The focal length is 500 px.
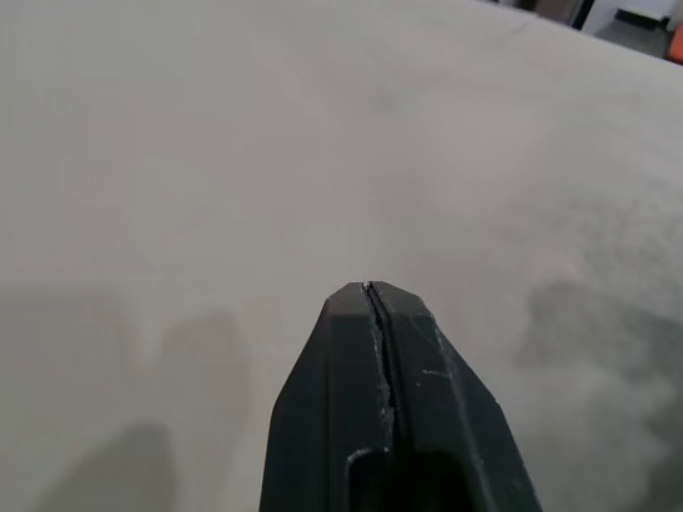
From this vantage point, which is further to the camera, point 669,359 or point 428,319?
point 669,359

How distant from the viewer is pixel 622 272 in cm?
22.8

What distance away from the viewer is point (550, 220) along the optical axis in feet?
0.807

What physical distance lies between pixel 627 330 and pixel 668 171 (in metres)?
0.153

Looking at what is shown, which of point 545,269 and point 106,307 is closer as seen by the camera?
point 106,307

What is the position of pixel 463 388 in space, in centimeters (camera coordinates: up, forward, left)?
(-1.8, 6.7, -1.7)

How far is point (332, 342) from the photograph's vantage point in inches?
2.88

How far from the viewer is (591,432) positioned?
6.65 inches

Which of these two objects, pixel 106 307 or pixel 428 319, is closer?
pixel 428 319

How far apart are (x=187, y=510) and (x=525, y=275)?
0.535 ft

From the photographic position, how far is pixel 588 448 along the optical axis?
16.4 centimetres

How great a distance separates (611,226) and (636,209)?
0.028 meters

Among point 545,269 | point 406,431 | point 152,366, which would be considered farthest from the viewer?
point 545,269

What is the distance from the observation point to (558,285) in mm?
216

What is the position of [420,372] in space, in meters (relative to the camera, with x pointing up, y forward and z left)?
(-0.016, 0.068, -0.011)

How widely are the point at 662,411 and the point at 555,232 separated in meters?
0.091

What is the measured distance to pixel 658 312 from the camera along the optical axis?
21.5cm

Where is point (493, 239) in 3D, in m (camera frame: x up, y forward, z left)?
(0.008, 0.230, -0.070)

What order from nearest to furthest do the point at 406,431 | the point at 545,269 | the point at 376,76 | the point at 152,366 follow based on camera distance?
the point at 406,431 < the point at 152,366 < the point at 545,269 < the point at 376,76

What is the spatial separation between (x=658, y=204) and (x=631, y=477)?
0.173 meters

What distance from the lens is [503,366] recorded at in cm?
18.4

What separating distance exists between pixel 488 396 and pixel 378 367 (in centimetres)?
1.6

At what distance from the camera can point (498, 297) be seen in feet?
0.681
